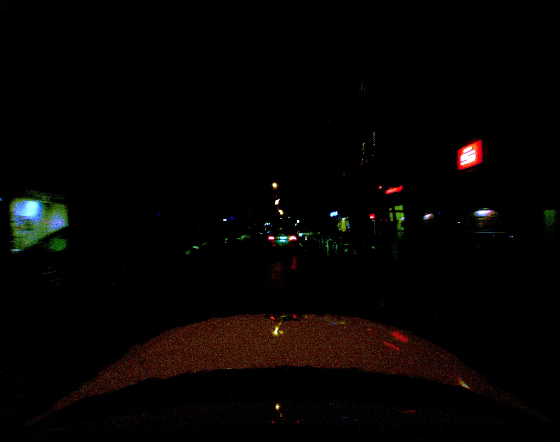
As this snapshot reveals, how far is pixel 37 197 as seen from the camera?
961 centimetres

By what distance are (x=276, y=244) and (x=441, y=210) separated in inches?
382

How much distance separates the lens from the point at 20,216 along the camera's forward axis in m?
8.69

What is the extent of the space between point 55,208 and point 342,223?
125 feet

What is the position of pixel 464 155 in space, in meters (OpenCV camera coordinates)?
(7.05, -2.46, 9.06)

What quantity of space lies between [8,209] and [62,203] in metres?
2.37

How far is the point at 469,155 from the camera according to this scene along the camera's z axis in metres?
8.80

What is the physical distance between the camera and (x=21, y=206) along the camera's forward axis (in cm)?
893

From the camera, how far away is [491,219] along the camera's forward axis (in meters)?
11.2

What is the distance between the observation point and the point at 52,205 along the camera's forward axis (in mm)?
10001

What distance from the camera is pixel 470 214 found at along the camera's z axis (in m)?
11.7

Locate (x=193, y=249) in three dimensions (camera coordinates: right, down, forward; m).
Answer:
(-5.23, 1.71, 14.12)

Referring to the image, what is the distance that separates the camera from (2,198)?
7.63 meters

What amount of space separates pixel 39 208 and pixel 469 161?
17.0m

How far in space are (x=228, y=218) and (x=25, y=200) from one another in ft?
102

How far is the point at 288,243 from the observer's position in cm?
1638

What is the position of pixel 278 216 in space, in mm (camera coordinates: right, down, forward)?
(-93, -256, 16563)
